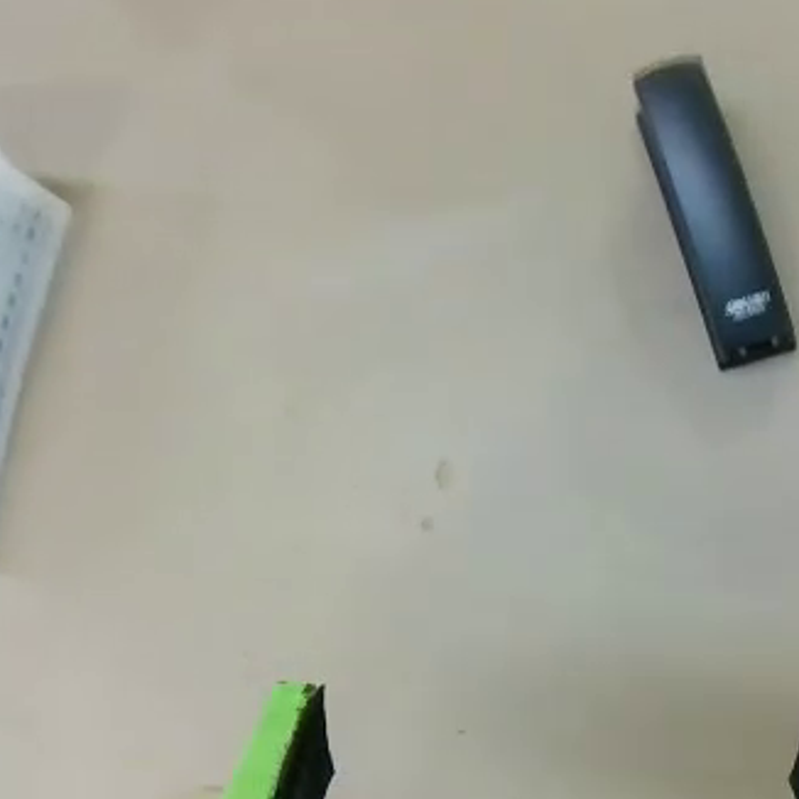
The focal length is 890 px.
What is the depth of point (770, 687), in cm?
33.2
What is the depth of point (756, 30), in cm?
36.0
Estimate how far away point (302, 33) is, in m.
0.418
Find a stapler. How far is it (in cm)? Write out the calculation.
Pixel: (714, 207)
Edge pixels: (673, 225), (750, 199)
Size in pixels = sqrt((750 - 673)^2 + (225 - 199)^2) = 81 px
Physical size ≈ 3.0 cm
Distance from the camera = focal length * physical size / size in pixels = 890 * 3.0 / 81 = 33.0 cm
